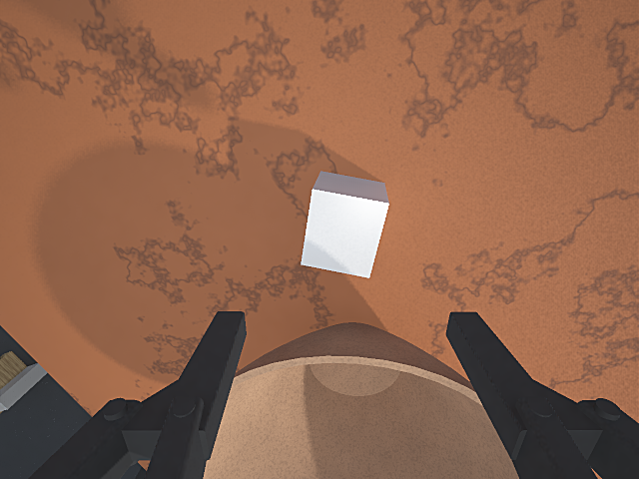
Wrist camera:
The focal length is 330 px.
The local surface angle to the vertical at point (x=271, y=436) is 33 degrees.
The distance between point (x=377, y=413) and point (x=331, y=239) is 15 centimetres.
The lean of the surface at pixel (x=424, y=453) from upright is 33 degrees.
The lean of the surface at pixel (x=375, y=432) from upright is 35 degrees.
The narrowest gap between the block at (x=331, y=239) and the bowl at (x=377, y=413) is 3 centimetres.
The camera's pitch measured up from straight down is 26 degrees.
